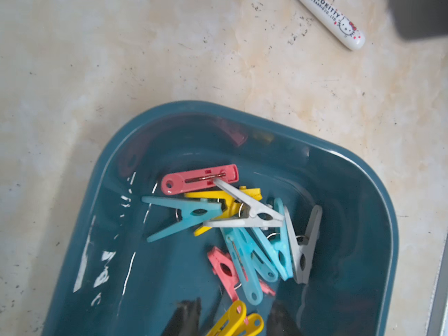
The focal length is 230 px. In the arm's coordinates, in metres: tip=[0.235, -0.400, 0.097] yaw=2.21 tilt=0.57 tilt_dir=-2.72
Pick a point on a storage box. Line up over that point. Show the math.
Storage box: at (352, 188)
Going straight down, the gripper lands at: (210, 259)
Gap right in the image ≈ 0.082 m
Gap up in the image ≈ 0.045 m
Image right, in the arm's axes = (cos(yaw), sin(yaw)) = (cos(2.21), sin(2.21)) = (-0.597, 0.803)
Image up, in the arm's axes = (-sin(yaw), cos(yaw)) = (-0.803, -0.597)
Move = gap right * image right + gap up * image up = 0.082 * (-0.597, 0.803) + 0.045 * (-0.803, -0.597) = (-0.085, 0.039) m
Goal = tip + move = (0.235, -0.400) + (-0.085, 0.039) = (0.150, -0.361) m
Distance to move = sqrt((-0.085)^2 + 0.039^2) = 0.094 m
Lined up before moving (within 0.02 m)? 0.094 >= 0.02, so no
